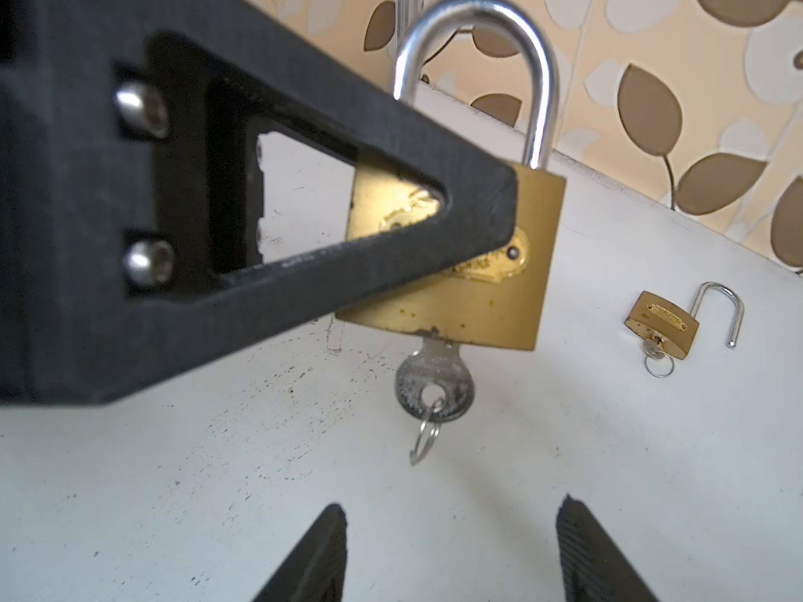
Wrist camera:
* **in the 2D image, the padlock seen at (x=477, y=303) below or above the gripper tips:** above
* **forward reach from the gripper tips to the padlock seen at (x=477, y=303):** 17 millimetres
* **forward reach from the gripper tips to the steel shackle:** 42 millimetres
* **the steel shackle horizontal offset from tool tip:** right 2 millimetres
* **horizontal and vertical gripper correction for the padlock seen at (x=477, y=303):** right 7 millimetres, then up 47 millimetres
